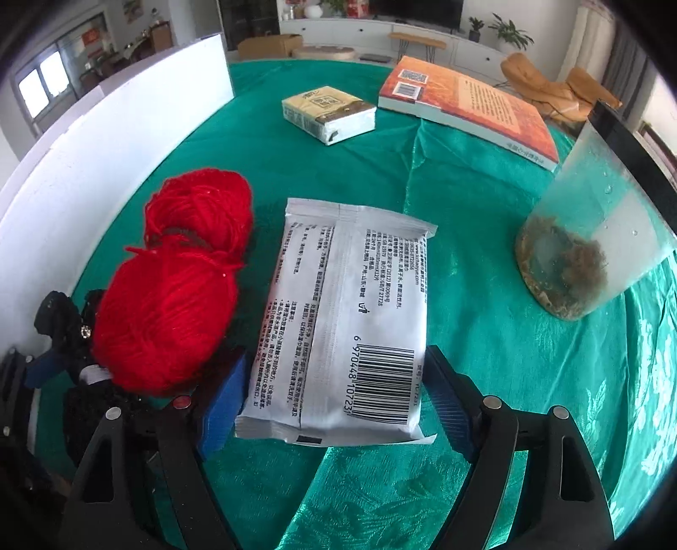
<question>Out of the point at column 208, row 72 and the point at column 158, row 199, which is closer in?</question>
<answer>The point at column 158, row 199</answer>
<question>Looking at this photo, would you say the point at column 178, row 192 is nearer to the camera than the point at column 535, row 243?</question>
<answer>Yes</answer>
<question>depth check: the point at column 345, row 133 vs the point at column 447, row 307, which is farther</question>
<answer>The point at column 345, row 133</answer>
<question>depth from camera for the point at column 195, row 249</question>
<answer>8.7 centimeters</answer>
